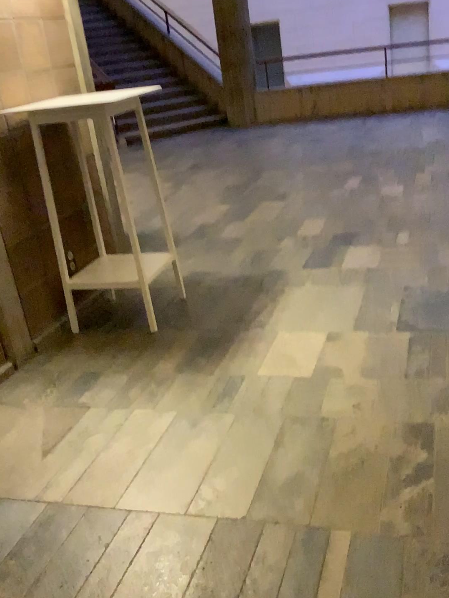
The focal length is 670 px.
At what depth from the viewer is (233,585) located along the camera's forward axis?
181 centimetres

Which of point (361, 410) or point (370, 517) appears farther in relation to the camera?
point (361, 410)

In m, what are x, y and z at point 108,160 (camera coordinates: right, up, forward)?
(-0.60, 0.71, 3.45)

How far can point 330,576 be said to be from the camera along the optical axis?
179 centimetres

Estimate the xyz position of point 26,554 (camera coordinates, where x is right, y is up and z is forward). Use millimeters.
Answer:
(-605, -783, 2055)

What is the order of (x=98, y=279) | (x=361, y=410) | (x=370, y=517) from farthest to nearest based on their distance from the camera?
(x=98, y=279)
(x=361, y=410)
(x=370, y=517)

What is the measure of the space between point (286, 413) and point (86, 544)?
91 centimetres

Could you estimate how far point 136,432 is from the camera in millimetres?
2636

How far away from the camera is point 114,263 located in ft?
12.8

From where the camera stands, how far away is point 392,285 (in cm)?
368

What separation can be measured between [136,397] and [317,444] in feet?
2.89

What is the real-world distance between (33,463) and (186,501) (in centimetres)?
68

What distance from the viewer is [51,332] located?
3.60 meters

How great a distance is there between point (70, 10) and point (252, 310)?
6.69ft

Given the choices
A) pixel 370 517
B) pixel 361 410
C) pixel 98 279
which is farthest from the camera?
pixel 98 279

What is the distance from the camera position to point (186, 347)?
3.29 metres

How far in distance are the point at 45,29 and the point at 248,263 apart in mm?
1758

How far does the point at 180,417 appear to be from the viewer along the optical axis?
269 centimetres

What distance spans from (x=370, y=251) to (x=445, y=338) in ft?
3.97

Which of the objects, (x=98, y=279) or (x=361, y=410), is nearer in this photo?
(x=361, y=410)

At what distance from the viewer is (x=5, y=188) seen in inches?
129

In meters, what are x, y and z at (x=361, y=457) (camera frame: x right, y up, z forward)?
(0.47, -0.55, 2.27)
